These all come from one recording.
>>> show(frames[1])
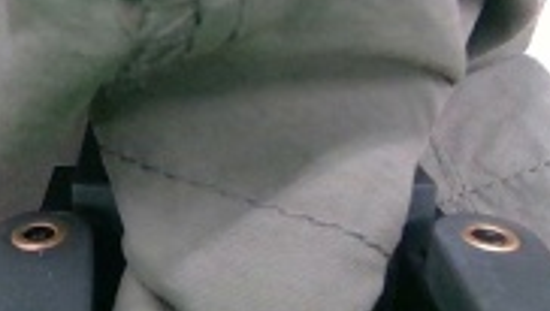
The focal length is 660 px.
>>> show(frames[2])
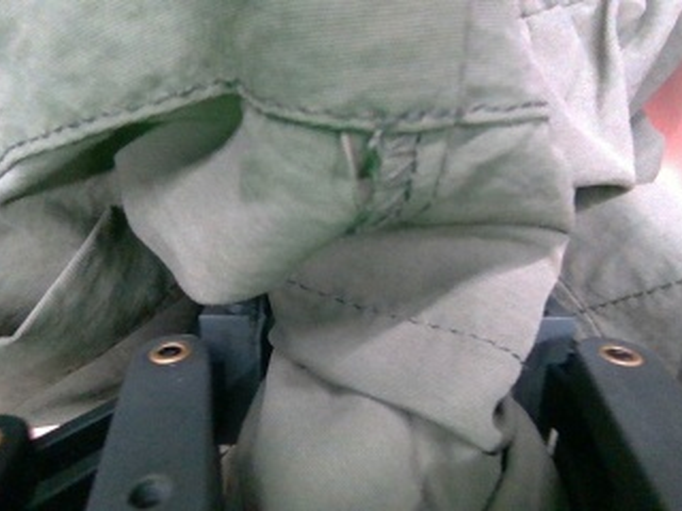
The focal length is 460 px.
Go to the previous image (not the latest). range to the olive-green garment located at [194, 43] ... 0.06 metres
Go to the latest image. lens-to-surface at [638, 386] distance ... 0.07 metres
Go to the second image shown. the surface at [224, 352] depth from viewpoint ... 0.08 metres
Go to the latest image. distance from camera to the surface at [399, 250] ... 0.07 metres
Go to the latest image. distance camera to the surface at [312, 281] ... 0.07 metres
